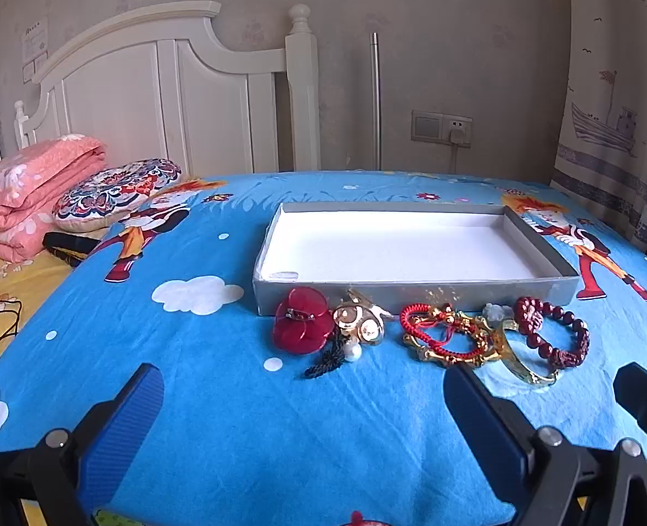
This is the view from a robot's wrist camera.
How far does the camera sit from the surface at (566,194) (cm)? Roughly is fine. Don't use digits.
fifty-nine centimetres

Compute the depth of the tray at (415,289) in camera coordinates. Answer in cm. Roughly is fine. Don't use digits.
twenty-five centimetres

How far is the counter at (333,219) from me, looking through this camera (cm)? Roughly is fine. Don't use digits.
no counter visible

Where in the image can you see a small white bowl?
no small white bowl in view

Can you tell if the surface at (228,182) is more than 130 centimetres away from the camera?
no

